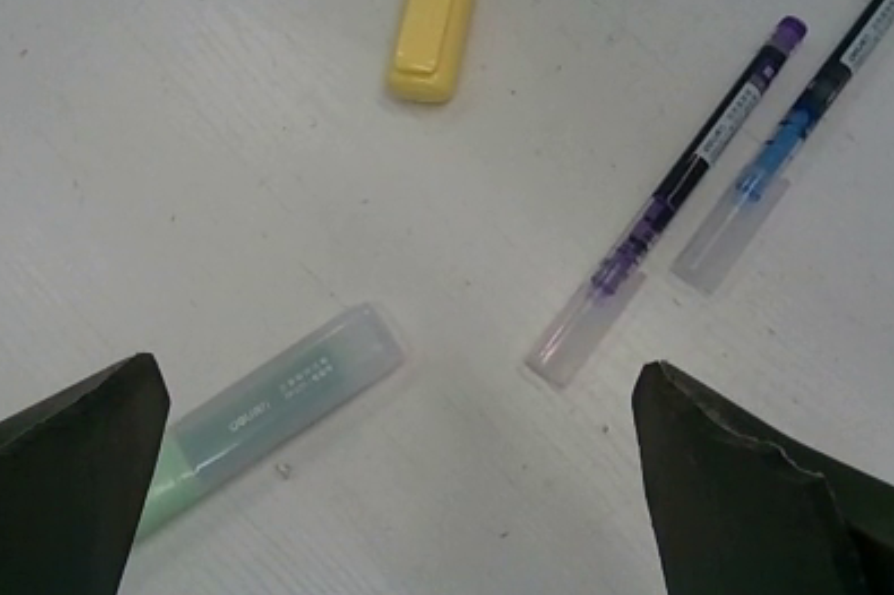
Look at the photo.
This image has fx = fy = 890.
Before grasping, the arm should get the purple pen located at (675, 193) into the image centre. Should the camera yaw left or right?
right

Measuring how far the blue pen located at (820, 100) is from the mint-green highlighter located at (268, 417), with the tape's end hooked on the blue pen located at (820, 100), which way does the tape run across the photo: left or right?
left

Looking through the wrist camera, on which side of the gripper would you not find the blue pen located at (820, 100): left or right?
left

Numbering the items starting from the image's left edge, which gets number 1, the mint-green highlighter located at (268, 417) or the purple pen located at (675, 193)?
the mint-green highlighter

